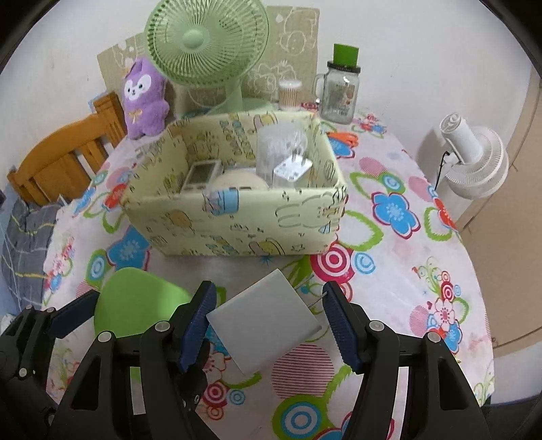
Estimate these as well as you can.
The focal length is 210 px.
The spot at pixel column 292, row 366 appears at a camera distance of 0.16 m.
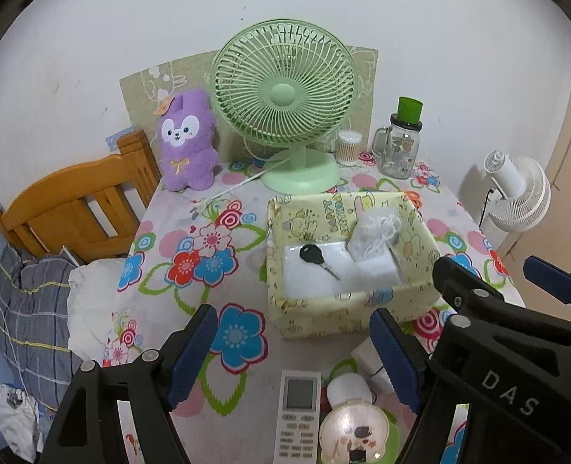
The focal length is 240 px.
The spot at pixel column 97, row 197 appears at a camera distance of 0.54 m.
